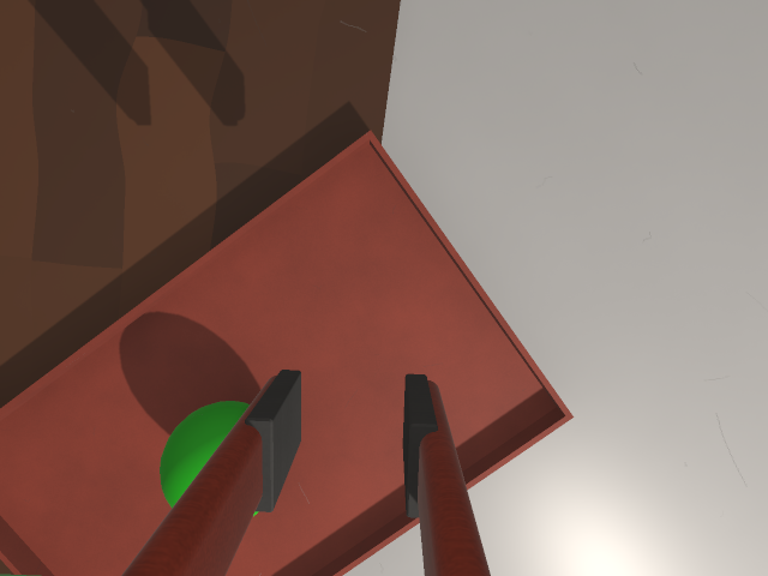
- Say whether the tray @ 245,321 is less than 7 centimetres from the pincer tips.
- no
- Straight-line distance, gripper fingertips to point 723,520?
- roughly 26 centimetres
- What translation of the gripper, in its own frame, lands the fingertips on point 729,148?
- 19 centimetres right, 9 centimetres up and 12 centimetres forward
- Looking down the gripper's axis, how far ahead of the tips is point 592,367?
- roughly 11 centimetres
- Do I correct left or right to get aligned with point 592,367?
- right
